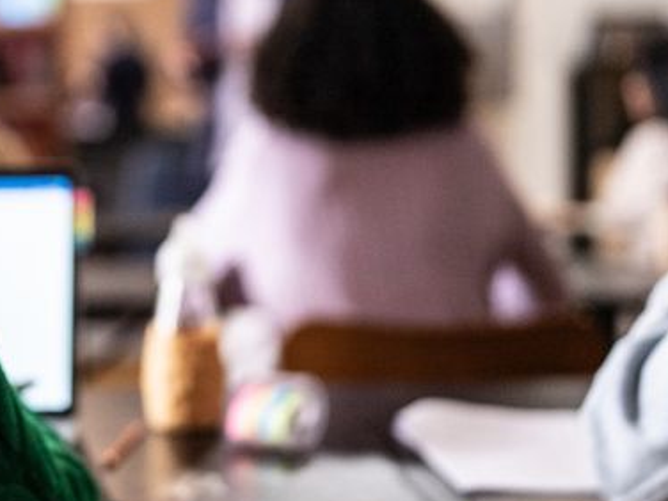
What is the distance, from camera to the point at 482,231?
2.57 metres

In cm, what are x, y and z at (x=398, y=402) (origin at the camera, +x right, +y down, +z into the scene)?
(8, 18, 199)

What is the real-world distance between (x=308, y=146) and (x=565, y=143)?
203 inches

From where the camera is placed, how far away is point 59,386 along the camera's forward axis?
66.7 inches

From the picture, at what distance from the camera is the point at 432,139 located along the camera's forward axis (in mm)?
2562

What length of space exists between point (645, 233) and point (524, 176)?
3.61 meters

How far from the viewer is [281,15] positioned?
2.63 m

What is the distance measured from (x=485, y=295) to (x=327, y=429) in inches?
31.7

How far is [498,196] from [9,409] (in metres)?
1.57

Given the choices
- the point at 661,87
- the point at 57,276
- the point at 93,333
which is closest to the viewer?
the point at 57,276

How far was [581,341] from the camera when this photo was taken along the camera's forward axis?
2169mm

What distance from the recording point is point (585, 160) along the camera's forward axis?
739 cm

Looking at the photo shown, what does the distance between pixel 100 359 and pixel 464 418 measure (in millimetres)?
2062

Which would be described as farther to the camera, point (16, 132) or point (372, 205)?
point (16, 132)

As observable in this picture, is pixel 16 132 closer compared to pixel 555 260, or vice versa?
pixel 555 260

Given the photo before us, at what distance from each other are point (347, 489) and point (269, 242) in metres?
1.02

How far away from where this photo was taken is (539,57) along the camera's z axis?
7.51 metres

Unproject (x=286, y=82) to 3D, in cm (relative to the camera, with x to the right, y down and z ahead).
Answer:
(-7, -26, 253)

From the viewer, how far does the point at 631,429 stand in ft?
4.41

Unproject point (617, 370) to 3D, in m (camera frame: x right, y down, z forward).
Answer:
(0.23, 0.10, 1.37)

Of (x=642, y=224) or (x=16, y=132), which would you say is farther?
(x=16, y=132)

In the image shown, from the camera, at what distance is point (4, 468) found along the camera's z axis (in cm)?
109

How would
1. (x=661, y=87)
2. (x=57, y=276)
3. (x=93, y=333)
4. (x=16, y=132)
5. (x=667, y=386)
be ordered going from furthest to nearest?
(x=16, y=132) → (x=661, y=87) → (x=93, y=333) → (x=57, y=276) → (x=667, y=386)
